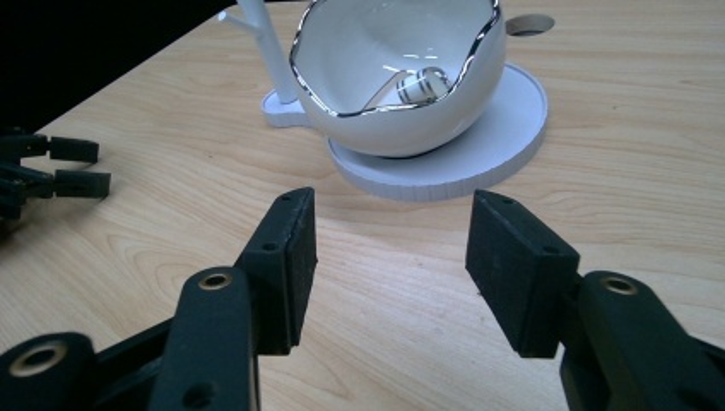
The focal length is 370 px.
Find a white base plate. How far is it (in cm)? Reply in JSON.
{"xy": [469, 165], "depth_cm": 23.9}
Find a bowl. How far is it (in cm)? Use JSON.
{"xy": [395, 60], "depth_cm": 28.4}
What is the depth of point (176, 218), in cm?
29.9
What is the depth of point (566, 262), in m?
0.072
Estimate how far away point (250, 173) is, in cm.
31.6
